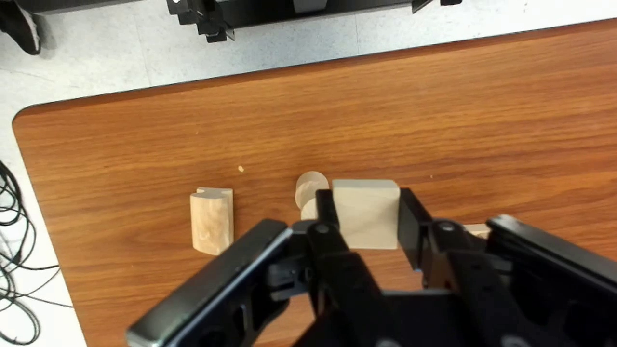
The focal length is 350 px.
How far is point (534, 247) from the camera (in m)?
0.11
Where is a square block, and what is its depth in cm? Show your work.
Position in the image: (365, 196)
Endpoints: (366, 180), (366, 248)
Apparent span = 248 - 180 = 68 px
Real span ≈ 3.4 cm
Distance from the camera = focal length * real span / apparent span = 350 * 3.4 / 68 = 17.5 cm
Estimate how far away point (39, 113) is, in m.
0.30
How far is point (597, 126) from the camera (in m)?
0.30
